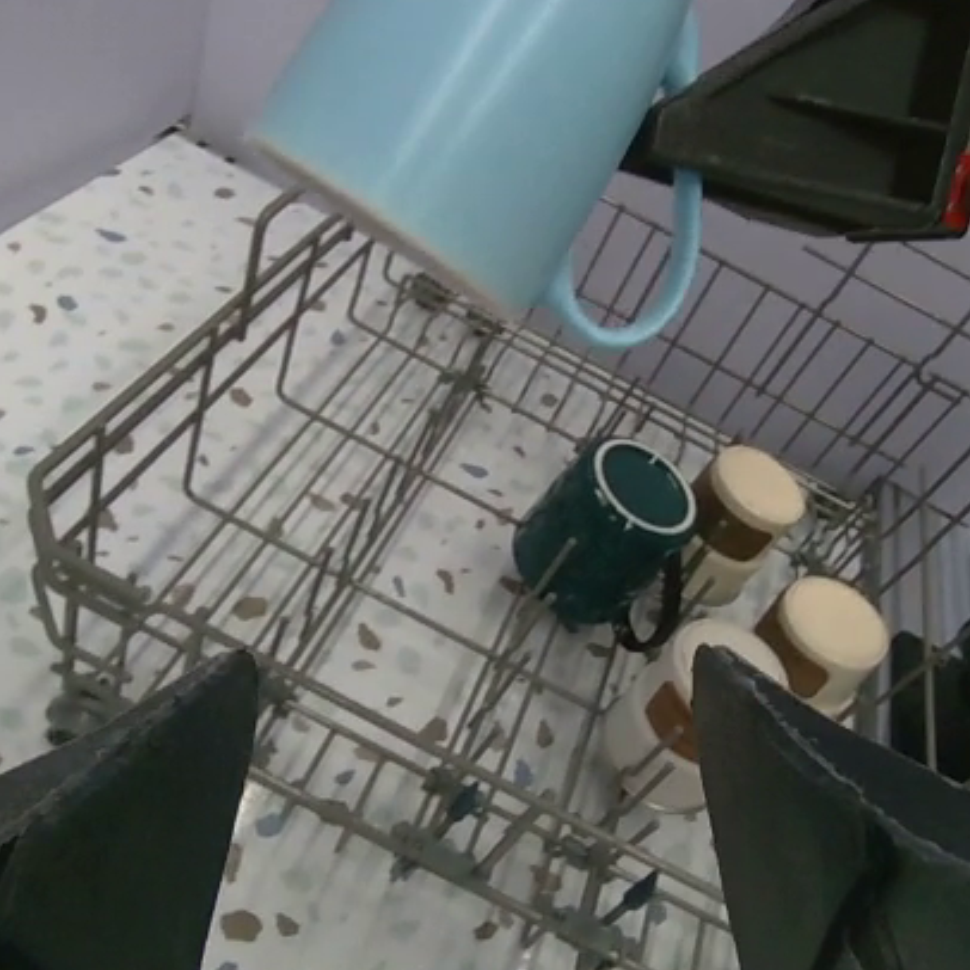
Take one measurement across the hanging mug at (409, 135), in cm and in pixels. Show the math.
True span ≈ 8.9 cm
Opposite edges: (249, 134), (631, 138)
Span in the image = √((631 − 249)² + (138 − 134)²) = 382 px
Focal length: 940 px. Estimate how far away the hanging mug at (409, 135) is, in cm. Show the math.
Depth = focal length × true span / span in the image = 940 × 8.9 / 382 = 21.9 cm
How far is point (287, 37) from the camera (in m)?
0.81
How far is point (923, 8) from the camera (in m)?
0.24
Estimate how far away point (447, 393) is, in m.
0.73
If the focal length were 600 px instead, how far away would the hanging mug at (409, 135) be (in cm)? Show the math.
Depth = focal length × true span / span in the image = 600 × 8.9 / 382 = 14.0 cm
